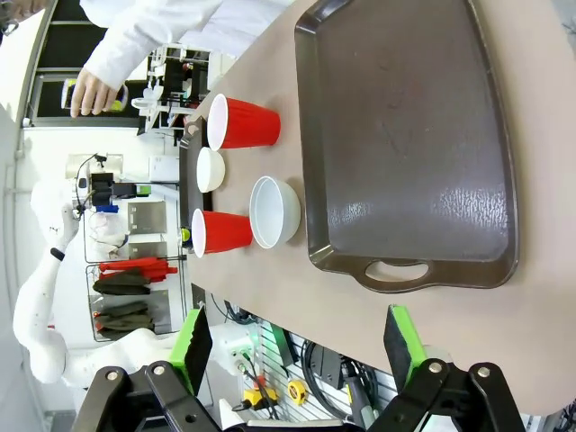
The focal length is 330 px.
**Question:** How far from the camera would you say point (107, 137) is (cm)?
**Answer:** 367.2 centimeters

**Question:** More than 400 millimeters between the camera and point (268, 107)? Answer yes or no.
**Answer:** yes

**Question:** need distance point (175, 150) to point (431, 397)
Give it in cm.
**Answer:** 447.5 centimeters

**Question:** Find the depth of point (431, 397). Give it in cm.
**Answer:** 8.2 centimeters

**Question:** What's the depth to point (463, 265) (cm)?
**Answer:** 26.8 centimeters

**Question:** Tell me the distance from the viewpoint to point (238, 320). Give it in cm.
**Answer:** 101.4 centimeters

